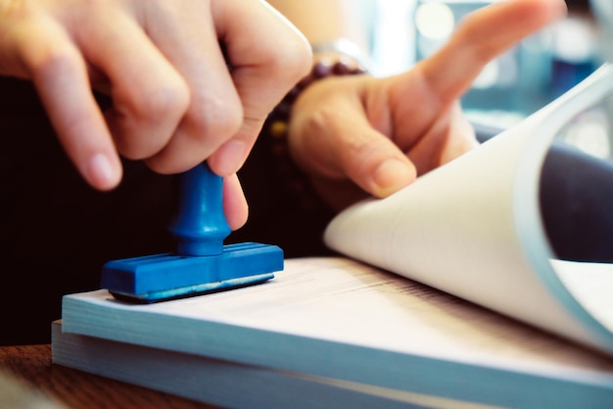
What depth would a depth sensor at the camera report for the blue stamp handle at (201,213)? I need it in centimetres. Just the number.
35
What depth would a depth sensor at the camera report for the blue rubber stamp at (193,251)? I need it in centimetres. Just the number.
34
What depth would a depth sensor at the camera report for the spot at (518,291)? I need it in centimetres. Just the number.
28
